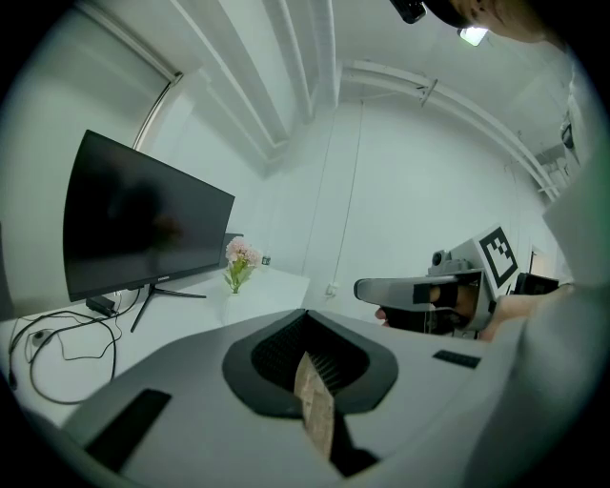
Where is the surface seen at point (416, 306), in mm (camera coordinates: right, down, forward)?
(101, 59, 106)

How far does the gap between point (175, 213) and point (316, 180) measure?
1.179 m

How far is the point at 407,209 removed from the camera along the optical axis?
1158 millimetres

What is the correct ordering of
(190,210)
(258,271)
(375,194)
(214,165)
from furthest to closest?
(375,194)
(258,271)
(214,165)
(190,210)

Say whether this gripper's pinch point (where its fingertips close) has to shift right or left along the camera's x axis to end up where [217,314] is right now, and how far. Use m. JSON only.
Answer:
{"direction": "left", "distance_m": 0.328}

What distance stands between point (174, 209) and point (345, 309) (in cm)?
138.8

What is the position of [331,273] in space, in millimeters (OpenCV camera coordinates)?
(230, 280, 1265)

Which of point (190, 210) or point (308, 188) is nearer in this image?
point (190, 210)

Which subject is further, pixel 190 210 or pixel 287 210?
pixel 287 210

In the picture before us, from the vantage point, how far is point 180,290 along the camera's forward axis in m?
0.486

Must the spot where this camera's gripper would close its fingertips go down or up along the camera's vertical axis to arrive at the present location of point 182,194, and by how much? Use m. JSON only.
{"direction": "up", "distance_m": 0.202}

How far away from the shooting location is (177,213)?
36.1 centimetres

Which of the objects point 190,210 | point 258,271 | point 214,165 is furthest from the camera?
point 258,271

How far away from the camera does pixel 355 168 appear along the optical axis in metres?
1.247

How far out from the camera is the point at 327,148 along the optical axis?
1.288 m

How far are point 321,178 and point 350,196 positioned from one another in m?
0.319

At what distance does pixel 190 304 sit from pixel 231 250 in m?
0.291

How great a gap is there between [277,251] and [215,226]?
79.4 centimetres

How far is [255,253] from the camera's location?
0.436 meters

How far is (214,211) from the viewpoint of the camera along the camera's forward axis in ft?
1.750

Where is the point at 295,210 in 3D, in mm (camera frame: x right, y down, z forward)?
(-91, -298, 1318)

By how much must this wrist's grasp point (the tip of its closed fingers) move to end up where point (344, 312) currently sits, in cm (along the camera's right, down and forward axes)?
(35.6, 60.4, 113.1)

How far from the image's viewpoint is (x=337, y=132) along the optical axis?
1276 millimetres

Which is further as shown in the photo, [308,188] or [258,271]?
[308,188]

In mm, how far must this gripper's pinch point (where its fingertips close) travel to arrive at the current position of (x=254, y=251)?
367

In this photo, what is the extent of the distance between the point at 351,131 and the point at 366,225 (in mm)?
1028

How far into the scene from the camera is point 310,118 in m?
0.934
